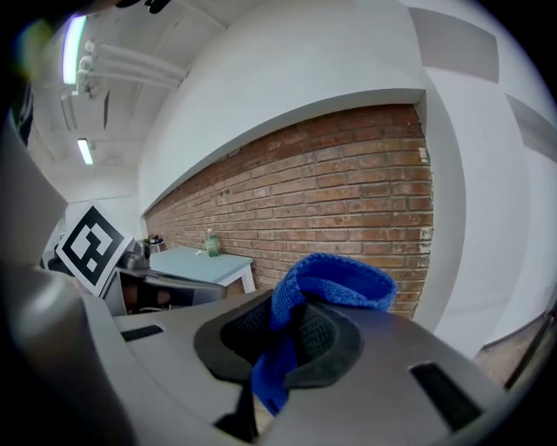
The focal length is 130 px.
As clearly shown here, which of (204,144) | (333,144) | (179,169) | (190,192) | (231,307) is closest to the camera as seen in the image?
(231,307)

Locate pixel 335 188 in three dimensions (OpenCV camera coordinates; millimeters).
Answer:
(232, -154, 527)

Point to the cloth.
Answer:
(325, 288)

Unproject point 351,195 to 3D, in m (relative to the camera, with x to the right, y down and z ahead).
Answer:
(0.290, -0.120, 0.500)

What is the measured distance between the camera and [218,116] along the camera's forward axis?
1.983ft

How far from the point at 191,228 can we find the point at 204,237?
0.816 feet

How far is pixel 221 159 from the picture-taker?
0.842m

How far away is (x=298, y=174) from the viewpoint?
23.50 inches

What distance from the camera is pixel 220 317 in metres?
0.060

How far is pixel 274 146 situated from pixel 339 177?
1.217 feet

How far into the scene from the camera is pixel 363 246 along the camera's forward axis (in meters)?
0.504

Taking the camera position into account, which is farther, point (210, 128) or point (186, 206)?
point (186, 206)

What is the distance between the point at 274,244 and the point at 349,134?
2.115 feet

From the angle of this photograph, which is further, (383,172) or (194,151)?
(194,151)

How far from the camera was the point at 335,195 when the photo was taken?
530mm

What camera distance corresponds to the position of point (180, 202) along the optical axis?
4.202ft

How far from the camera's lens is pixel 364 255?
0.507m

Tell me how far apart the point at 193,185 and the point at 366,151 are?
4.359 ft
